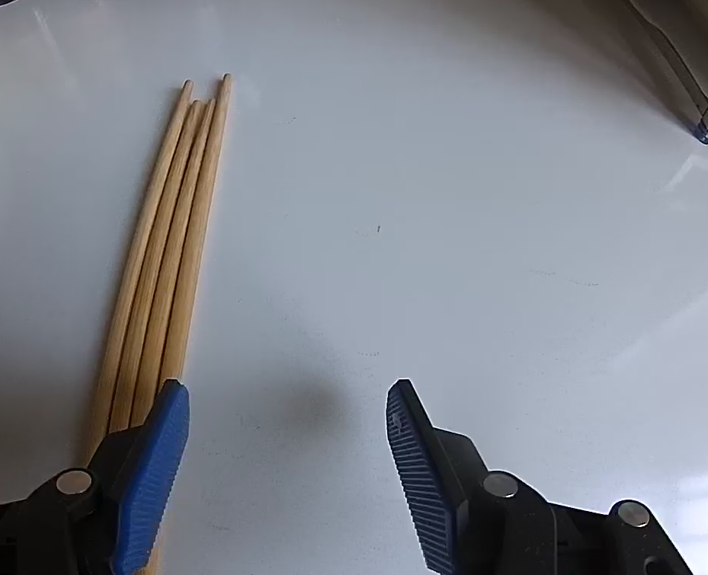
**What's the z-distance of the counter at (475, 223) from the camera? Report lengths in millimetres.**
174 millimetres

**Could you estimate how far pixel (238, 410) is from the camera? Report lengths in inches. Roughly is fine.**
5 inches

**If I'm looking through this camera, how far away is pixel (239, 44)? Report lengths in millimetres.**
217 millimetres

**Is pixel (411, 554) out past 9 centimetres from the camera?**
yep

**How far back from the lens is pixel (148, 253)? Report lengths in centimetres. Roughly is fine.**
15 centimetres

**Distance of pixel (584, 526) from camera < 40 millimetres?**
nope

